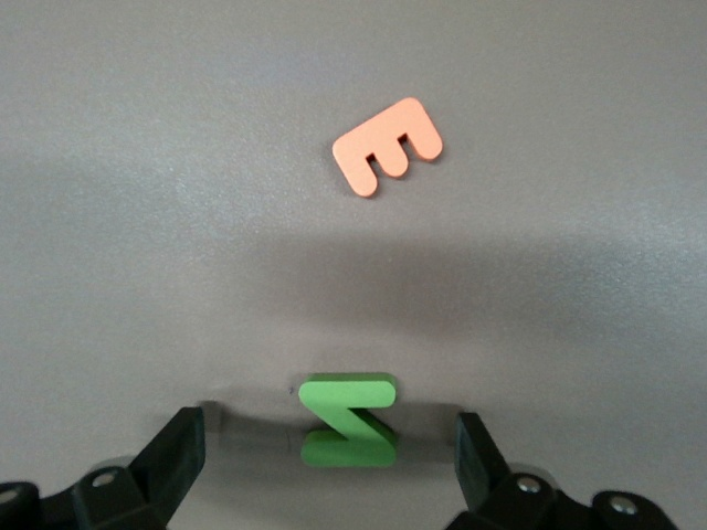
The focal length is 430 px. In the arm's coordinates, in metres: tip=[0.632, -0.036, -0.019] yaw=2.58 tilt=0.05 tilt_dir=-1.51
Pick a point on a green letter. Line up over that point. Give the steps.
Green letter: at (359, 442)
Where the gripper would land: (330, 431)
Offset right in the picture ≈ 0.012 m
Offset up in the picture ≈ 0.005 m, after correcting for the viewing angle (in raw pixels, the point is below the landing spot)
Picture right, in the arm's axes = (cos(yaw), sin(yaw)) = (cos(2.58), sin(2.58)) = (-0.846, 0.533)
Picture up, in the arm's axes = (-sin(yaw), cos(yaw)) = (-0.533, -0.846)
Move = offset right * picture right + offset up * picture up = 0.012 * (-0.846, 0.533) + 0.005 * (-0.533, -0.846) = (-0.013, 0.002) m
New position = tip + move = (0.632, -0.036) + (-0.013, 0.002) = (0.619, -0.034) m
Length of the move = sqrt((-0.013)^2 + 0.002^2) = 0.013 m
Lined up before moving (within 0.02 m)? 0.013 < 0.02, so yes
